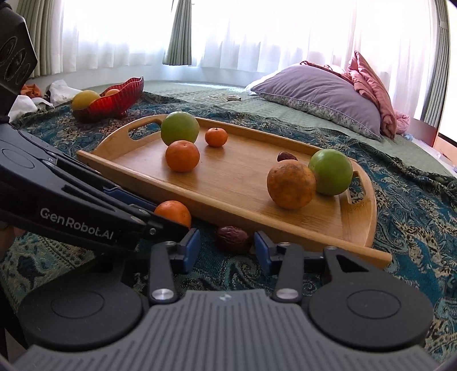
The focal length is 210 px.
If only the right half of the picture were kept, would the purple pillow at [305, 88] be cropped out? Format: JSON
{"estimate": "no"}

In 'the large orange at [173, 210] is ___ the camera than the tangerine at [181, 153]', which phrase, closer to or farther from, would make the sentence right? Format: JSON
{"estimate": "closer to"}

